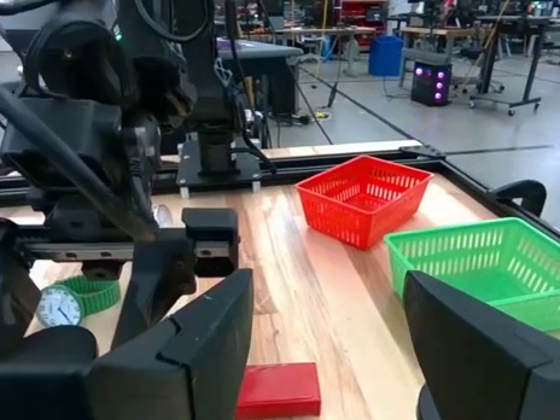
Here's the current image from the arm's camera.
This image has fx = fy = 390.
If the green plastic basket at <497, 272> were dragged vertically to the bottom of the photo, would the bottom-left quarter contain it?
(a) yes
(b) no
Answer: b
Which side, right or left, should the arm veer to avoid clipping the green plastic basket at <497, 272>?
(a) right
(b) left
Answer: b
